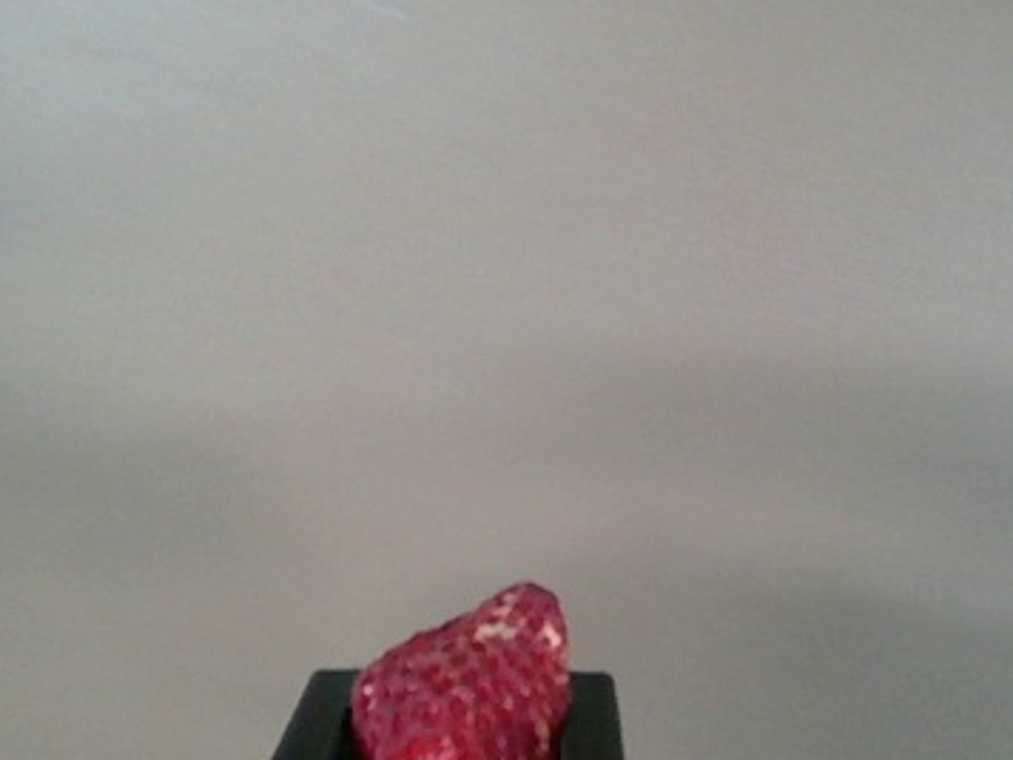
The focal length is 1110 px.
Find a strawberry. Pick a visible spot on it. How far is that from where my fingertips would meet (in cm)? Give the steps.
Where the fingertips would meet: at (466, 738), depth ~ 16.4 cm
Strawberry: at (465, 732), depth ~ 13.4 cm
Ahead = object depth - fingertip depth = 13.4 - 16.4 = -3.0 cm
Right of the fingertips ~ 0.2 cm
Down from the fingertips ~ -1.2 cm
Total distance = sqrt(ahead**2 + right**2 + down**2) = sqrt((-3.0)**2 + 0.2**2 + (-1.2)**2) = 3.2 cm
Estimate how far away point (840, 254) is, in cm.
28.5
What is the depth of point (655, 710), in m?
0.304
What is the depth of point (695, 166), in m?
0.283
